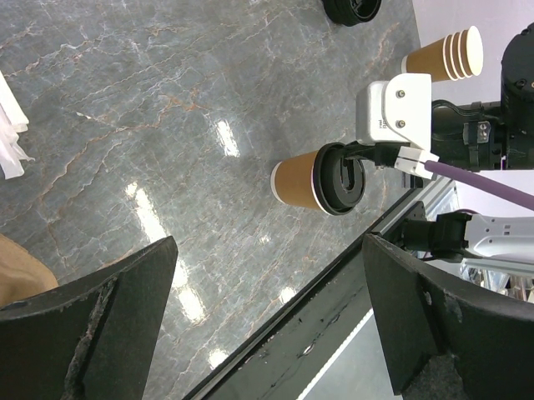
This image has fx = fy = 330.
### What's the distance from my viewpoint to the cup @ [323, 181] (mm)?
371

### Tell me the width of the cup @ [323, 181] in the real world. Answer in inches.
3.0

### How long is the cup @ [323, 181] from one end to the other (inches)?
4.7

